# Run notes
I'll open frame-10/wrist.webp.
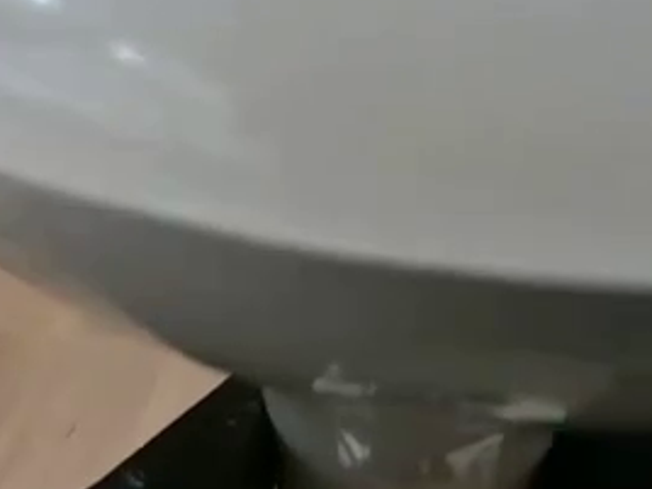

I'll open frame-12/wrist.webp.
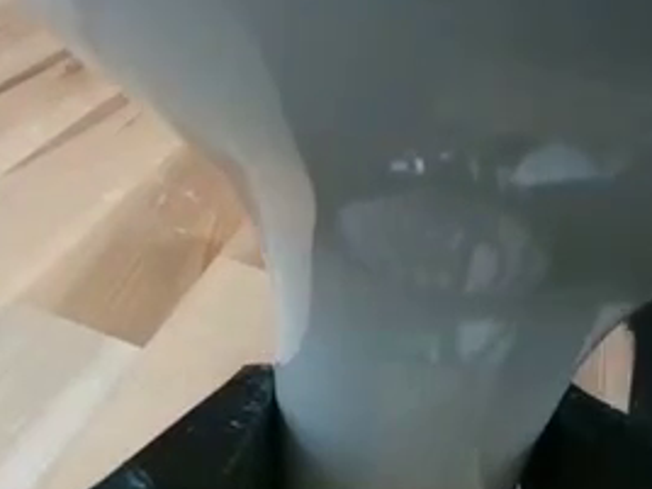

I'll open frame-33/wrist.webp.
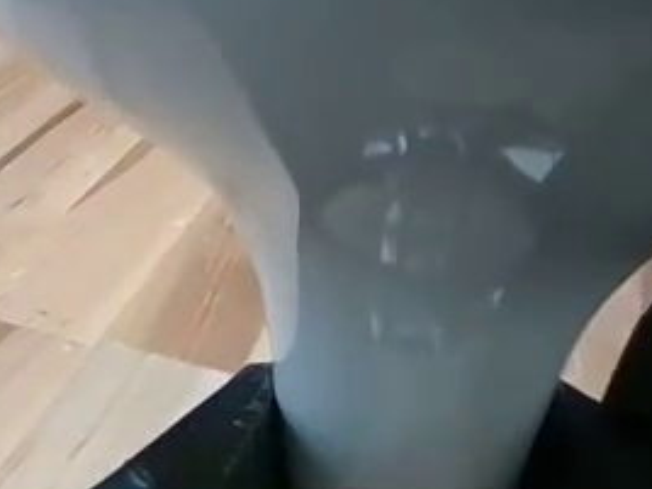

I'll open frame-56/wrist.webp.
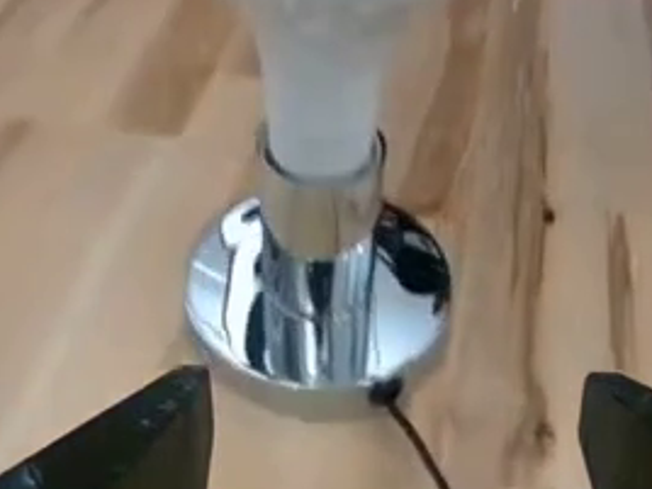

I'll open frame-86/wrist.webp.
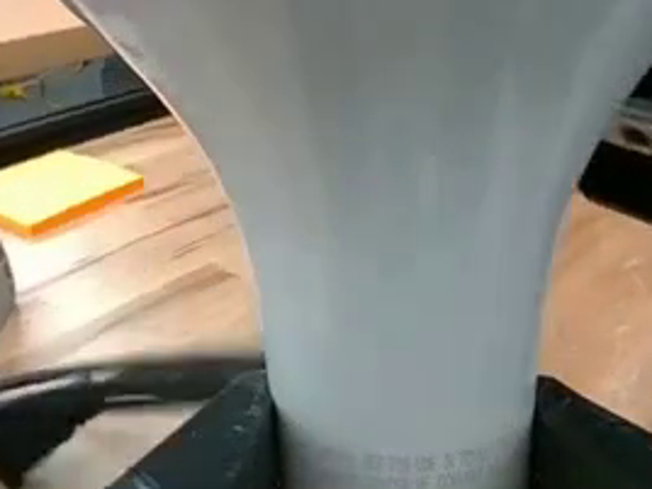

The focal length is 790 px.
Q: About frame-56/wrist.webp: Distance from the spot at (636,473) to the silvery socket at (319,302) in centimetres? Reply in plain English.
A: It's about 17.9 cm.
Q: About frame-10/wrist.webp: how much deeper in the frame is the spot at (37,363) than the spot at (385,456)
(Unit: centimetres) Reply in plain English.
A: It's 15.3 cm farther away.
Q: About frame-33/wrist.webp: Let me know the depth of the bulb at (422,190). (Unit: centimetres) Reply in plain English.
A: Close to 5.8 cm.
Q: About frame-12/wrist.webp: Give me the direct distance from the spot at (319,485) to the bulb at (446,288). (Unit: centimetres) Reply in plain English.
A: roughly 3.4 cm
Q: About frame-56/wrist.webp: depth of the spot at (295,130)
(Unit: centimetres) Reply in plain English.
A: Approximately 22.0 cm.
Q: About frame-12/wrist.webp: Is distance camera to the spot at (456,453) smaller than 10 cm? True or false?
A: True
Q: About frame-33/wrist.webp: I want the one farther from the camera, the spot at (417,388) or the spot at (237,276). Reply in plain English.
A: I'd go with the spot at (237,276).
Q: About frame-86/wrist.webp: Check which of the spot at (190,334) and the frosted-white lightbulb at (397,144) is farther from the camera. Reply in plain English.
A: The spot at (190,334), by depth.
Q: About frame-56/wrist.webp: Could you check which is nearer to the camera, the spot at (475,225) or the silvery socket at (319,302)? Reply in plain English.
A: The silvery socket at (319,302) is in front.
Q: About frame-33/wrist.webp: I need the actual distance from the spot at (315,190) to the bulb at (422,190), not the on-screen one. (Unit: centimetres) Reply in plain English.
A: Around 0.8 cm.
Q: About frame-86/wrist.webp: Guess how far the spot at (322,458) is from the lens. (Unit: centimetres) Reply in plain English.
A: It's roughly 8.7 cm from the lens.
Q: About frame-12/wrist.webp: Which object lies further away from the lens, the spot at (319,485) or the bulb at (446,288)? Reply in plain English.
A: The spot at (319,485) is deeper.
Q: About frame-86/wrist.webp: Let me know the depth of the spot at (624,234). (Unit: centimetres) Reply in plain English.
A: Roughly 38.8 cm.
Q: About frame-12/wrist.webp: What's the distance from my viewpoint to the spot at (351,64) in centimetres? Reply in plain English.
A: It's about 5.3 cm away.
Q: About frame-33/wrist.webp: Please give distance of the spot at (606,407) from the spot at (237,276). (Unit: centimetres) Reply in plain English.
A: Straight line: 16.5 cm.
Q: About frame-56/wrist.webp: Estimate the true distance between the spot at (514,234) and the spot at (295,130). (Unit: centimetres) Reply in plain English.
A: Straight line: 13.5 cm.
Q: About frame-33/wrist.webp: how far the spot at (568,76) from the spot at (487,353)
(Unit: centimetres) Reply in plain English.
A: Roughly 2.8 cm in a straight line.
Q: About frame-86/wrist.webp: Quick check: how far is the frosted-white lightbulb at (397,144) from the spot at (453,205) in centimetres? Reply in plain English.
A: Looks like 0.8 cm.
